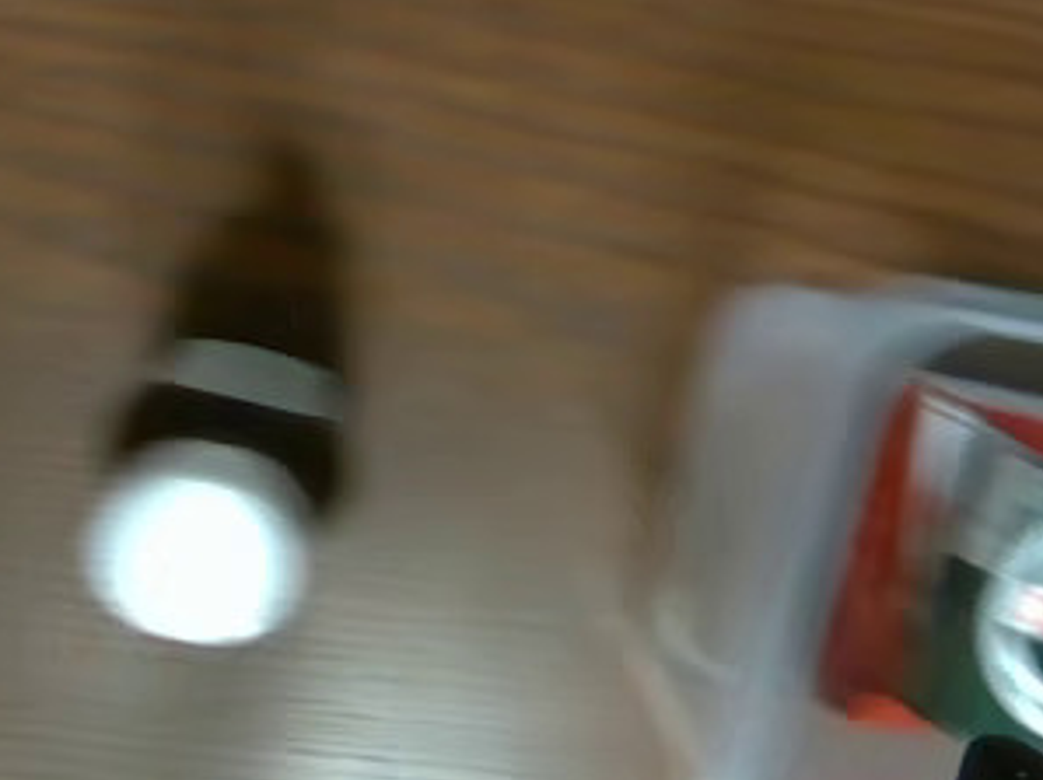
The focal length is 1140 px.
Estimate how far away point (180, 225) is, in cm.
28.1
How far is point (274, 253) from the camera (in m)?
0.283
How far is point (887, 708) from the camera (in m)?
0.275
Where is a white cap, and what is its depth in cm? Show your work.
Location: (194, 550)
Edges: (196, 442), (196, 641)
Apparent size = 641 − 442 = 199 px
Physical size ≈ 3.2 cm
Distance = focal length × physical size ÷ apparent size = 1140 × 3.2 ÷ 199 = 18.3 cm
